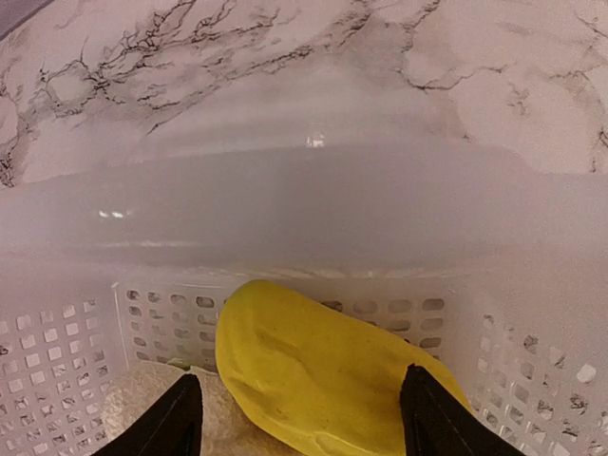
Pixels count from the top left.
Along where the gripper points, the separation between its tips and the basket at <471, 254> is 5.6 centimetres.
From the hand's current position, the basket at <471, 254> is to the right.
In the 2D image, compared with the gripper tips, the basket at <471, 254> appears higher.
